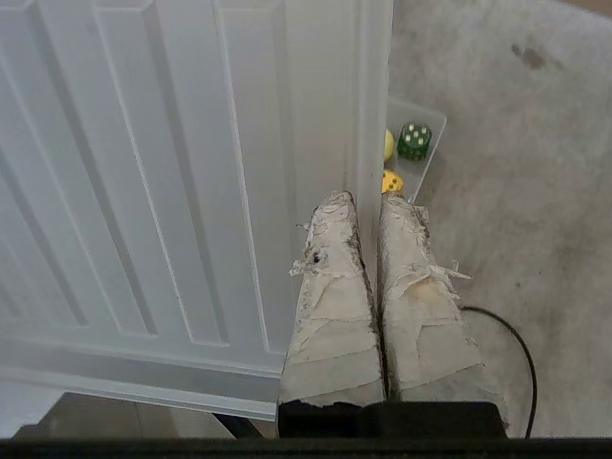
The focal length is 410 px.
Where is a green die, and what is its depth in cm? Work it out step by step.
Pixel: (415, 134)
Edges: (408, 159), (420, 123)
Size in pixels = sqrt((420 - 408)^2 + (159 - 123)^2) = 38 px
Physical size: about 6.2 cm
Distance from the camera = focal length * physical size / size in pixels = 410 * 6.2 / 38 = 66.9 cm
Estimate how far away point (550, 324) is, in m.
0.632
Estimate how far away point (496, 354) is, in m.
0.626
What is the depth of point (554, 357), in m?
0.617
